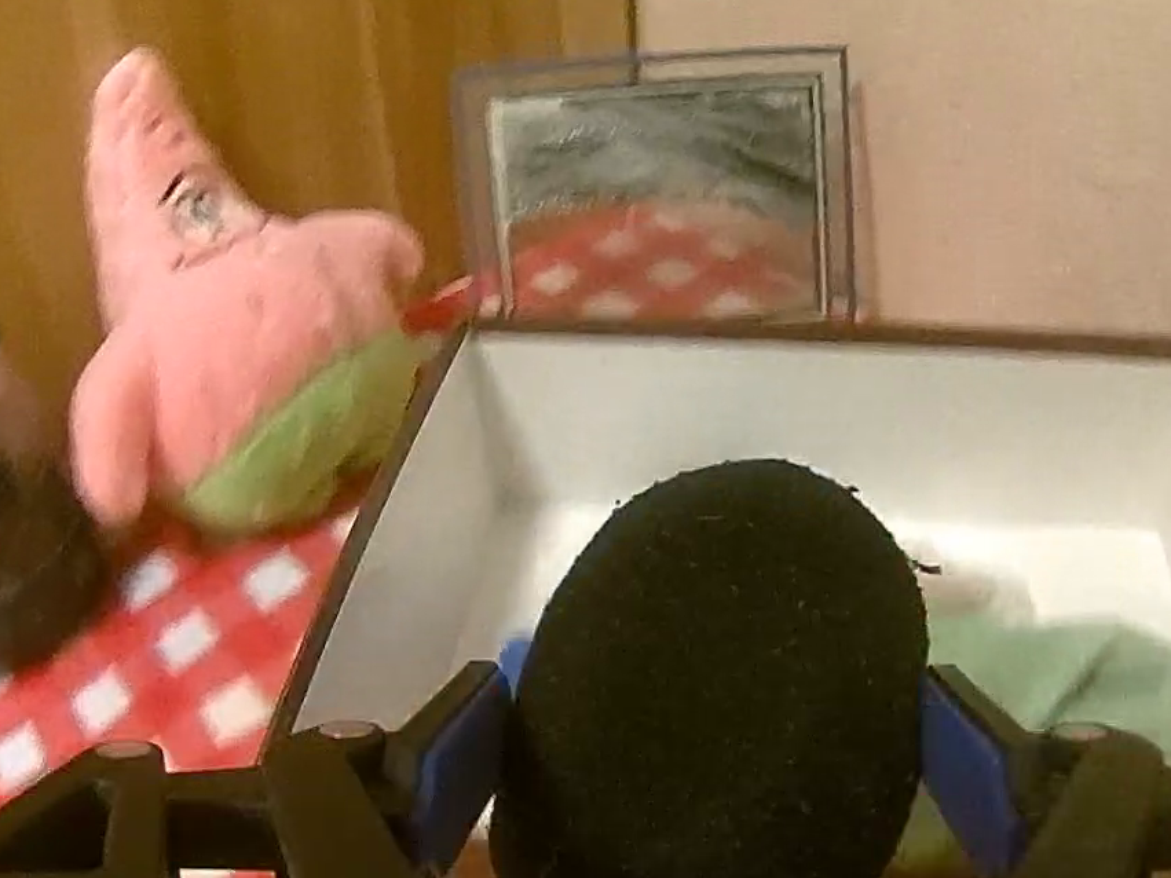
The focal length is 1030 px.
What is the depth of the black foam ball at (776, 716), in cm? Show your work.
Physical span ≈ 5.8 cm
Opposite edges: (511, 696), (919, 727)
Apparent span = √((919 - 511)² + (727 - 696)²) = 409 px
Depth = focal length × physical span / apparent span = 1030 × 5.8 / 409 = 14.6 cm
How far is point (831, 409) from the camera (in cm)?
45.5
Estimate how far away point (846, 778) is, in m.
0.131
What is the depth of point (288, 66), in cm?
52.5
